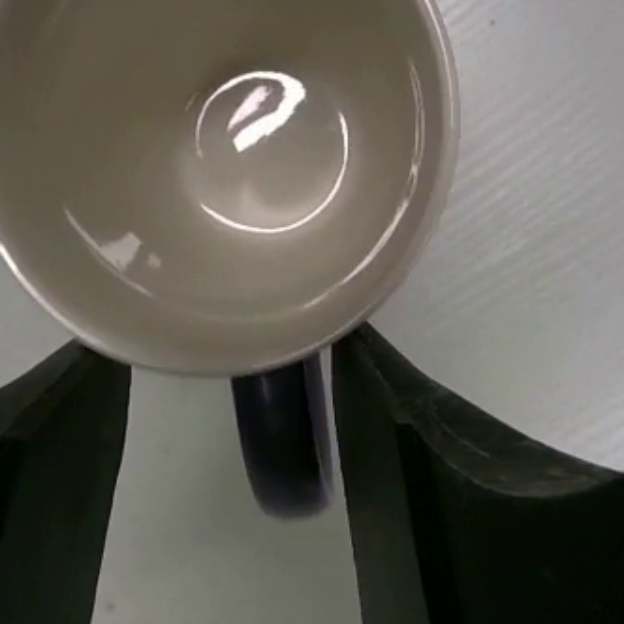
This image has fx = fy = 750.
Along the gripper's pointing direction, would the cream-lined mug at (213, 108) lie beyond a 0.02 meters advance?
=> yes
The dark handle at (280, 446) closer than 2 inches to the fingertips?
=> yes
